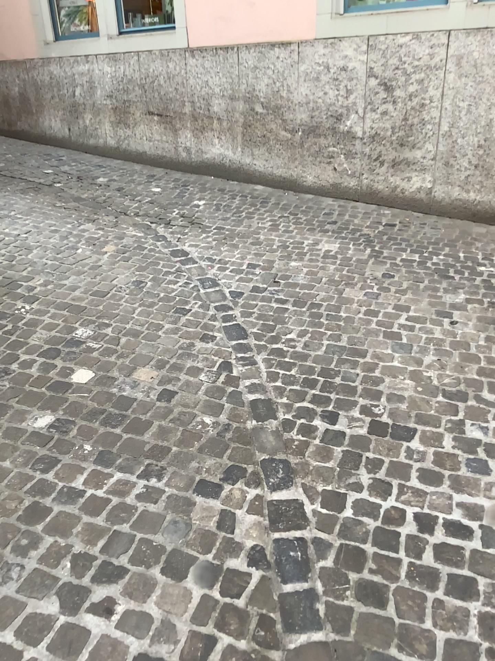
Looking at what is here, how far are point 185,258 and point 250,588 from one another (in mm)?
2521

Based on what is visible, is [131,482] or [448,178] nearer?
[131,482]

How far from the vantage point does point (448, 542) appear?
1671mm

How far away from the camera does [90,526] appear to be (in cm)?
176

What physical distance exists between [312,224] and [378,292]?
1.28 m

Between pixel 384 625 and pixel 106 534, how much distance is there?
2.86ft

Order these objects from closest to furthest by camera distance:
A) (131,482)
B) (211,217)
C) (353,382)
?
(131,482)
(353,382)
(211,217)

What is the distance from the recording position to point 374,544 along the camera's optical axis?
66.3 inches

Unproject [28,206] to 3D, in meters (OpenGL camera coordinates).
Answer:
(-1.83, 0.98, -4.59)

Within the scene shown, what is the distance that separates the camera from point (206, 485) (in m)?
1.93

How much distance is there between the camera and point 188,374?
8.30ft

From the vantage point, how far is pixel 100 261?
3662mm

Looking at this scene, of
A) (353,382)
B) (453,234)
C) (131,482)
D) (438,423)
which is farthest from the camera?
(453,234)

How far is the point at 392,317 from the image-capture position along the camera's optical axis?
2941mm

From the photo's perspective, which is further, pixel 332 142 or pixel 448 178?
pixel 332 142

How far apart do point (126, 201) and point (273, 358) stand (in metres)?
2.81

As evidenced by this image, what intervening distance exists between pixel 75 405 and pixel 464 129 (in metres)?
3.47

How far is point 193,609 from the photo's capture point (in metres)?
1.51

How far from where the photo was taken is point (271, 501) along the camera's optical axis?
1859 mm

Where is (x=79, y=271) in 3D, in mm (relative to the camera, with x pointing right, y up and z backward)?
(-1068, 334, -3510)

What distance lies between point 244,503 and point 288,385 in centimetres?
71

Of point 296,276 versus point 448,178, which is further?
point 448,178

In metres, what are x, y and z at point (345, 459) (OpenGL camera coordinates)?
(0.37, -0.50, -2.02)
